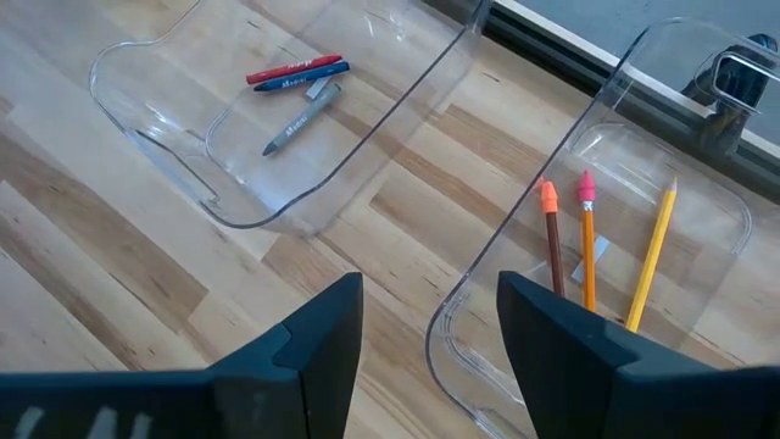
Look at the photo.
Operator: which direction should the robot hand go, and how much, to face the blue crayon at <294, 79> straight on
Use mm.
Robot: Left by 104 millimetres, then up by 50 millimetres
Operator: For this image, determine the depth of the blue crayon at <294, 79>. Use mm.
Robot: 355 millimetres
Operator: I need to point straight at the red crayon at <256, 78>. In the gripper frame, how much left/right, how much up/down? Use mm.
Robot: Left by 139 millimetres, then up by 51 millimetres
